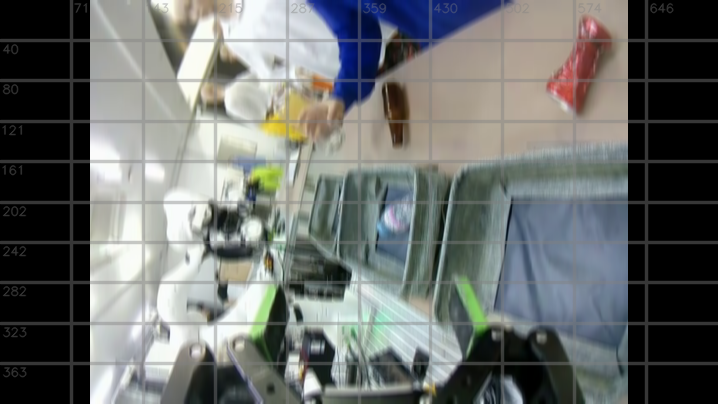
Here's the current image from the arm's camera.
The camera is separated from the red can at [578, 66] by 26.9 centimeters.
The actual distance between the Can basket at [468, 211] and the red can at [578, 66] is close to 25.1 centimeters.
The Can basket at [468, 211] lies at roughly 41.5 centimeters from the camera.
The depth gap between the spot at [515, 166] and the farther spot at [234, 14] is 66.1 centimeters.
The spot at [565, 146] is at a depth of 32.7 centimeters.
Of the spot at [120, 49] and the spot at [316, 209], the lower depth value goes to the spot at [316, 209].
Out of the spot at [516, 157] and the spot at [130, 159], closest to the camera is the spot at [516, 157].
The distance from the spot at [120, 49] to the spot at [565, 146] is 319.8 centimeters.
